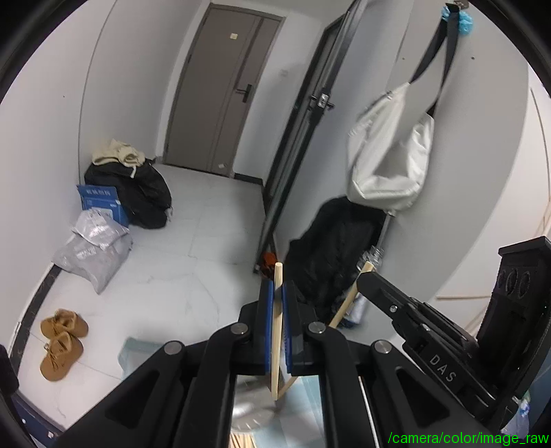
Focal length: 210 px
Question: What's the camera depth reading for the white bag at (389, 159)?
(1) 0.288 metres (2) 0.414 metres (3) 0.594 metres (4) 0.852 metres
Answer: 2

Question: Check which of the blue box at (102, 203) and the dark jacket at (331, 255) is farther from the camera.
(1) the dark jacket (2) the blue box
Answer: 2

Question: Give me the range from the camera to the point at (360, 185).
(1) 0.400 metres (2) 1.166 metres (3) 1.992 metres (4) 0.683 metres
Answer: 1

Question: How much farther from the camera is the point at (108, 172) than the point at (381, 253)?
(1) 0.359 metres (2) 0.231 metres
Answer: 1

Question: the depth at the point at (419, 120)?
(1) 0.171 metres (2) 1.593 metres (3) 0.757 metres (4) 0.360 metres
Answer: 4

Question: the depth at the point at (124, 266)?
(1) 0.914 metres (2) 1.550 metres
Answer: 1

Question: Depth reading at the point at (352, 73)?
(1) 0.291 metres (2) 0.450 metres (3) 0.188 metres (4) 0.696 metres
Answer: 4

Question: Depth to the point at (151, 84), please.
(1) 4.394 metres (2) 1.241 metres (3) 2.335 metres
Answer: 2

